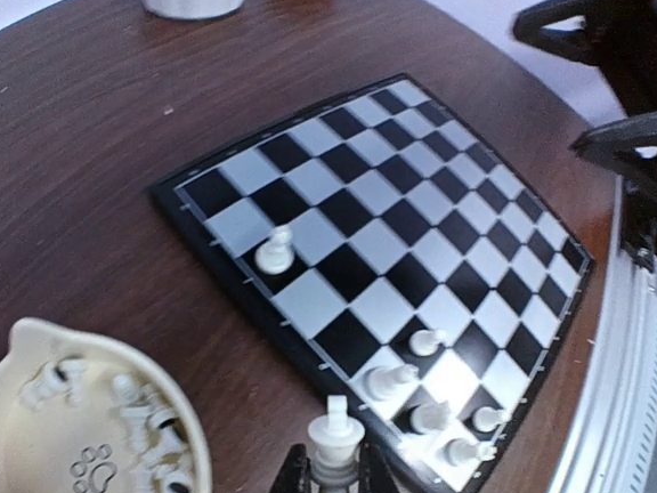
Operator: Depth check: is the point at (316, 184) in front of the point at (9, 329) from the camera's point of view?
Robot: No.
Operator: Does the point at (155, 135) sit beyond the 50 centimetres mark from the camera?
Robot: No.
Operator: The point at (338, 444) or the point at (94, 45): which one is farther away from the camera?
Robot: point at (94, 45)
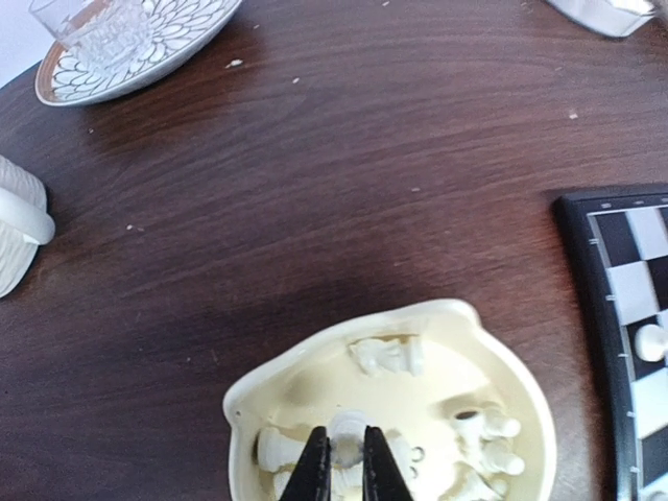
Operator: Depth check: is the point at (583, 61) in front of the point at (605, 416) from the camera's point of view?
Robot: No.
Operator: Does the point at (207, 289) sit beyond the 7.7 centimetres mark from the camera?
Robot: Yes.
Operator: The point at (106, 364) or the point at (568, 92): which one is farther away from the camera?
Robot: point at (568, 92)
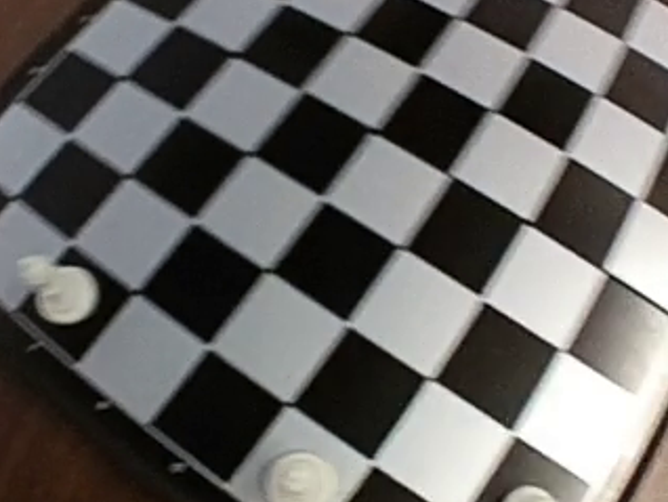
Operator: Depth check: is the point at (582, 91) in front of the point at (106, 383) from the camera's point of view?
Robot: No.
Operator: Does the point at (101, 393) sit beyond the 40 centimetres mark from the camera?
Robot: No.
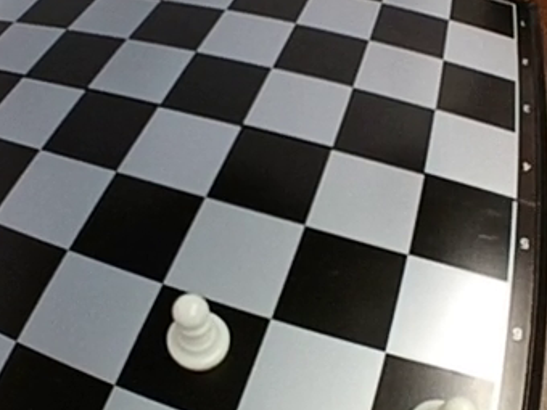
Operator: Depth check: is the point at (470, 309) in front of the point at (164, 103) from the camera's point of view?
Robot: Yes.
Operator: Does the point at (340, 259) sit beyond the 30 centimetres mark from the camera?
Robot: No.
